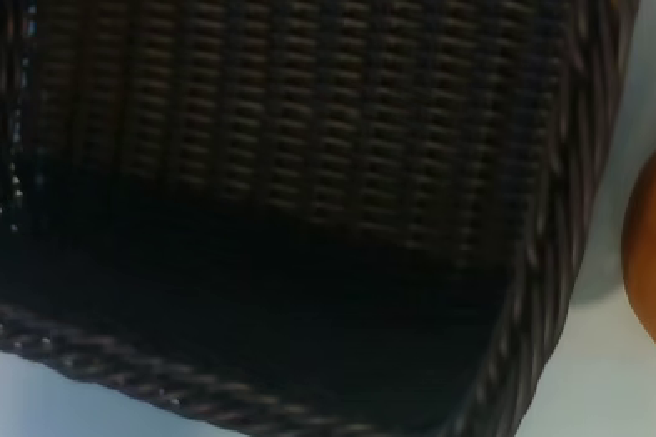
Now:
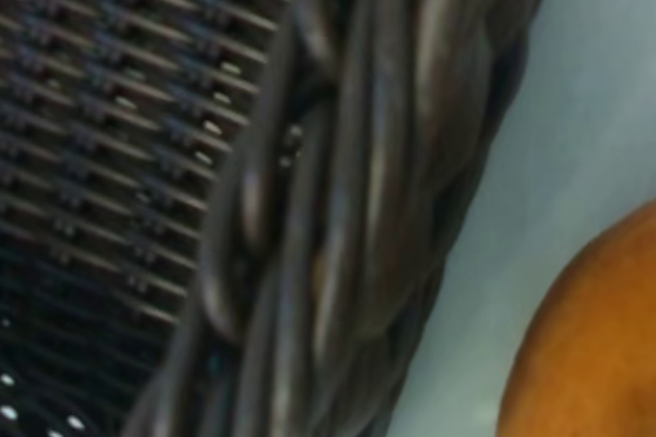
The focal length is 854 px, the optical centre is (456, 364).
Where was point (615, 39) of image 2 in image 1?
[647, 51]
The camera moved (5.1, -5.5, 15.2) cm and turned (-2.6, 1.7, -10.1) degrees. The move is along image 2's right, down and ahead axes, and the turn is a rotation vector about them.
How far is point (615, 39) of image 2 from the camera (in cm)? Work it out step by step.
In image 1: (647, 51)
Lens distortion: small
Without the rotation = (647, 51) rotated by (2.6, -1.7, 10.1) degrees = (679, 46)
Disparity in x = 679 - 615 = 64 px
Pixels from centre = 679 - 456 = 223 px
Depth = (focal length · move right - pixels from centre · move ahead) / disparity = (854 · 5.1 - 223 · 15.2) / 64 = (4355.4 - 3389.6) / 64 = 965.8 / 64 = 15.1 cm
